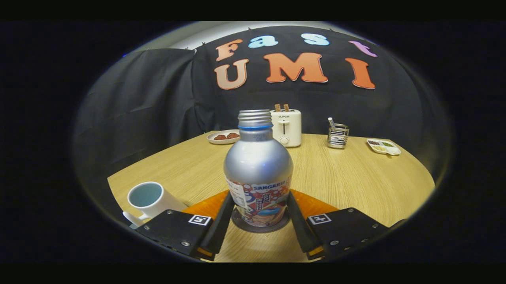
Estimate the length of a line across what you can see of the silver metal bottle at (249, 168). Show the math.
Real span ≈ 4.8 cm
Endpoints: (223, 168), (292, 168)
Span in pixels = 292 - 223 = 69 px
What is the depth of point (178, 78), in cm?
74.5
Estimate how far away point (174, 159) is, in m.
0.398
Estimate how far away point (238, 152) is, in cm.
8.6
